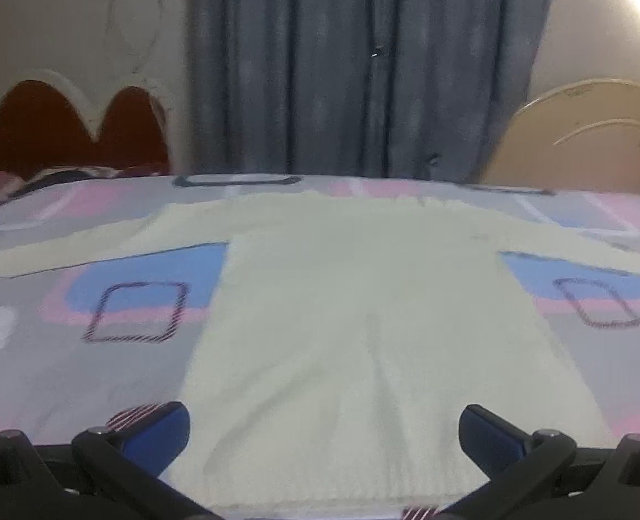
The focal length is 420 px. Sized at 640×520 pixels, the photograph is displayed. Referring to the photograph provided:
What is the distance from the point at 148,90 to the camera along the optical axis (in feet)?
4.803

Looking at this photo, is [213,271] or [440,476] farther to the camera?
[213,271]

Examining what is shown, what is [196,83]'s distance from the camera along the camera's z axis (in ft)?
4.759

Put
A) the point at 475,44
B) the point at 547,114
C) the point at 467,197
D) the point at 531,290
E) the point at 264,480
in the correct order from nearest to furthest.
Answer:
the point at 264,480
the point at 531,290
the point at 467,197
the point at 475,44
the point at 547,114

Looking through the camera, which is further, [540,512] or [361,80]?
[361,80]

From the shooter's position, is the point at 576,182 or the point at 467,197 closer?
the point at 467,197

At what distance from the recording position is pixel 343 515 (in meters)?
0.228

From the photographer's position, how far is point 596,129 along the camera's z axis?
5.041 ft

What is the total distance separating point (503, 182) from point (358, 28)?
2.869ft

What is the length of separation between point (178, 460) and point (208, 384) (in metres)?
0.081

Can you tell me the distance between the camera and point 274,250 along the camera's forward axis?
0.533 m

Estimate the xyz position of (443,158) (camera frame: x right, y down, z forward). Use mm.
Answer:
(475, -404, 1531)

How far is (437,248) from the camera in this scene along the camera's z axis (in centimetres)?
55.4

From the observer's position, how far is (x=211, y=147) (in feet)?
5.068

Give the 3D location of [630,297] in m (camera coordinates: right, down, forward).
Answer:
(0.441, 0.038, 0.468)

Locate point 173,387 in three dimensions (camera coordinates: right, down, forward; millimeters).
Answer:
(-124, 105, 322)

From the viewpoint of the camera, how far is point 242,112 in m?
1.461

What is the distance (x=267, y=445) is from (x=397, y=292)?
0.243m

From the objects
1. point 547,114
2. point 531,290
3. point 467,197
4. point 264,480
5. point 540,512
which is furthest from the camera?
point 547,114

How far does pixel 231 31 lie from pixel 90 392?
1402 mm

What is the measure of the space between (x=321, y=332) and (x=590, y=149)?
182.4 cm

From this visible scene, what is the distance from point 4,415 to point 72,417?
77 millimetres

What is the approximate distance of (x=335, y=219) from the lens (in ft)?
2.036
